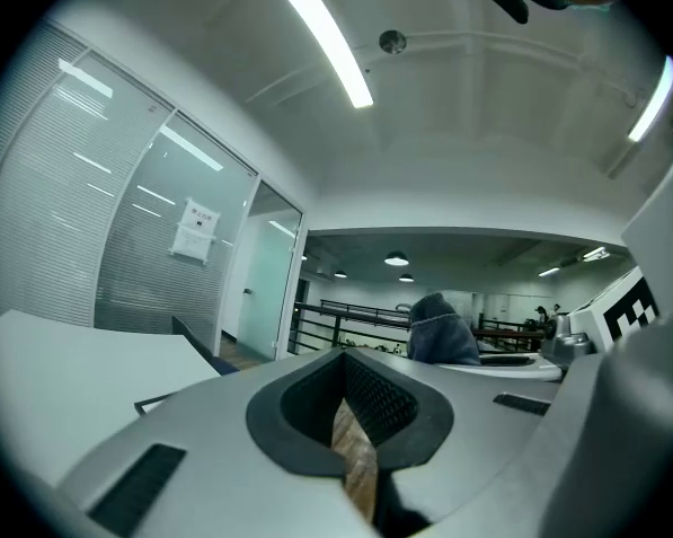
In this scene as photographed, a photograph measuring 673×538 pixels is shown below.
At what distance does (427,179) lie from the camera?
7.190 feet

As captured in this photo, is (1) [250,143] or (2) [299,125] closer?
(1) [250,143]

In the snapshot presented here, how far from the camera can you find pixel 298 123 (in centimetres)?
229.4

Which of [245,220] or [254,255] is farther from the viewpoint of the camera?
[254,255]

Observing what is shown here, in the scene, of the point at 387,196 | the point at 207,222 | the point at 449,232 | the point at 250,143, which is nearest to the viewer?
the point at 207,222

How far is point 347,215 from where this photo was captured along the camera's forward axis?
2630 mm

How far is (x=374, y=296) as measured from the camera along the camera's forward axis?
18.584ft

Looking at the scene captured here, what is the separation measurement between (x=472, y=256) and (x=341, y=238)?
164.29 inches

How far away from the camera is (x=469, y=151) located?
6.422ft

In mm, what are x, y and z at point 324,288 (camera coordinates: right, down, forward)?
(-485, 748, 6577)

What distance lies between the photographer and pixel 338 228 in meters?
2.646

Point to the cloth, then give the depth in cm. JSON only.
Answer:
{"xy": [441, 331], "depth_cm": 12.2}

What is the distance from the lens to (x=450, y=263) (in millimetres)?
4810

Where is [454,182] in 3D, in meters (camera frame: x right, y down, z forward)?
(1.711, -1.266, 2.003)

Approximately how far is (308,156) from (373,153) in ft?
3.882

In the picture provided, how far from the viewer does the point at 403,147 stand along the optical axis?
2490mm

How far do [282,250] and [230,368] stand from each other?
1.868 metres

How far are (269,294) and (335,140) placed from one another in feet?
9.665
